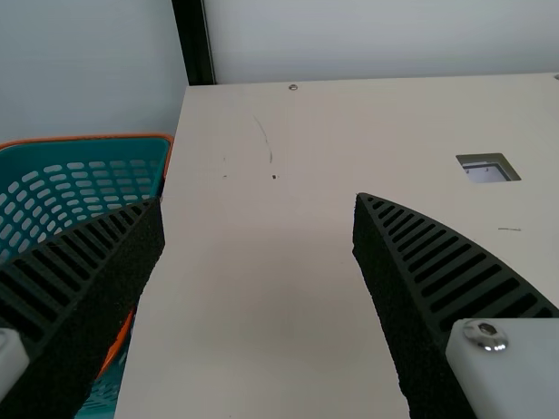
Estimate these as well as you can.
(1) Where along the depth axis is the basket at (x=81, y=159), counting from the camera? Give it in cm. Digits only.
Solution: 57
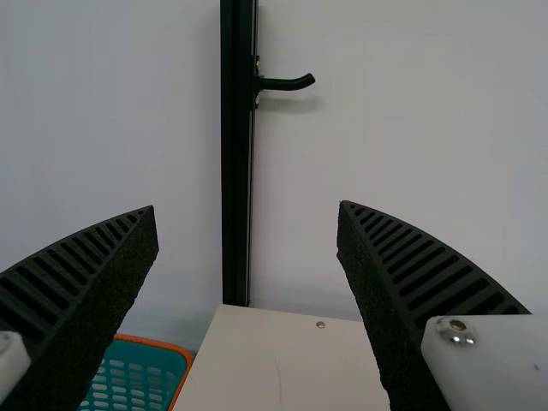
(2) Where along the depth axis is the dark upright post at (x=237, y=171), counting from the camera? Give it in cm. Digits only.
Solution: 48
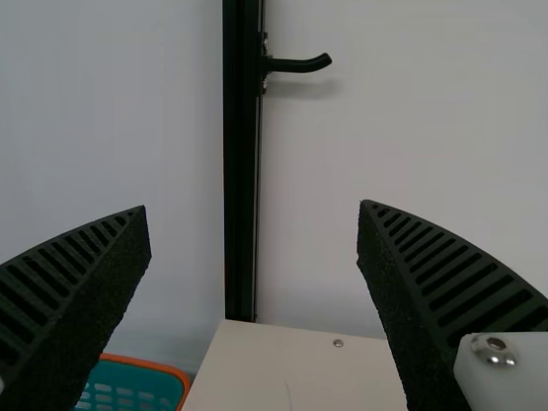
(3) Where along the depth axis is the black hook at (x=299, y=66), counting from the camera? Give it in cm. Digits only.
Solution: 45
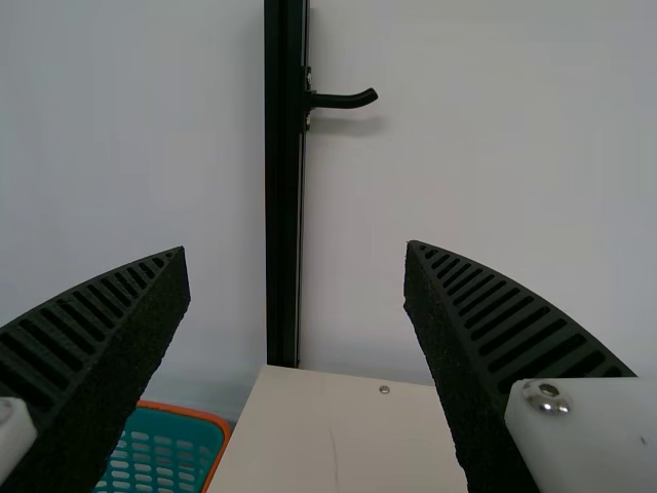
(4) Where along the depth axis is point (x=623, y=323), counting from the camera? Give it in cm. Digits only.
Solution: 54
